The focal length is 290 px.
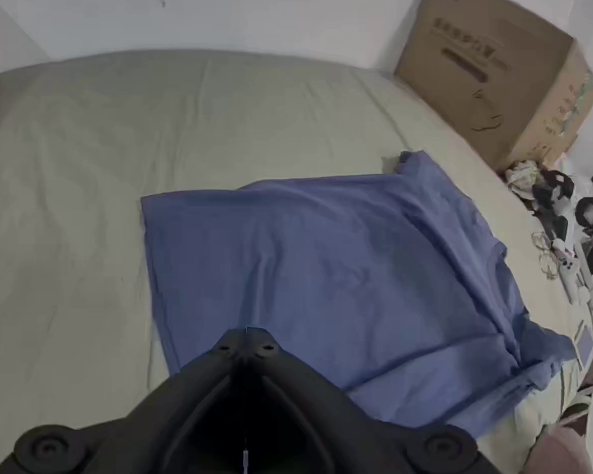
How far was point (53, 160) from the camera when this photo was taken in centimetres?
32.7

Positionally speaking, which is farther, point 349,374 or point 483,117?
point 483,117

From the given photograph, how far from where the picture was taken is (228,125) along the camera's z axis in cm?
48.7

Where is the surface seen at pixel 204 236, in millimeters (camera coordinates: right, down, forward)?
(-110, 0, 333)

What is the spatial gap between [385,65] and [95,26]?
1.058 metres

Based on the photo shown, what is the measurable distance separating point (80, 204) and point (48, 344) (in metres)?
0.190

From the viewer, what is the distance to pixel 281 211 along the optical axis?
1.268 ft

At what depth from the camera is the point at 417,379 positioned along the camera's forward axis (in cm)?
29.6

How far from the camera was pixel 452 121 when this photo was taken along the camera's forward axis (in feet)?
2.805

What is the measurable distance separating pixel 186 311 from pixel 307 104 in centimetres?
53.5

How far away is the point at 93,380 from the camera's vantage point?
20.2 centimetres

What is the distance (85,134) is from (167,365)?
41.0cm

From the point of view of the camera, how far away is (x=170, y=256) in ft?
0.996

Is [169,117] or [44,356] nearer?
[44,356]

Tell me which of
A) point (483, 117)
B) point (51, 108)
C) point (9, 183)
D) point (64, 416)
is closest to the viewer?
point (64, 416)

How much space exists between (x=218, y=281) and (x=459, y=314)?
33.5cm

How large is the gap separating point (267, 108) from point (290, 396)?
585mm

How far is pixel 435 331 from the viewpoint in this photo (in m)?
0.345

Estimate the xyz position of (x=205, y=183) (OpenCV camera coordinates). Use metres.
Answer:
(-0.128, -0.076, 0.386)

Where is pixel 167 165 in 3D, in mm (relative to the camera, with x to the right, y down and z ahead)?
(-190, -106, 385)

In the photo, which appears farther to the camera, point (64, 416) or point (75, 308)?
point (75, 308)

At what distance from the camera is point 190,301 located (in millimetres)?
281

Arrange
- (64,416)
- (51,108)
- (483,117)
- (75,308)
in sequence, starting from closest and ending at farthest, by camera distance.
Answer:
1. (64,416)
2. (75,308)
3. (51,108)
4. (483,117)
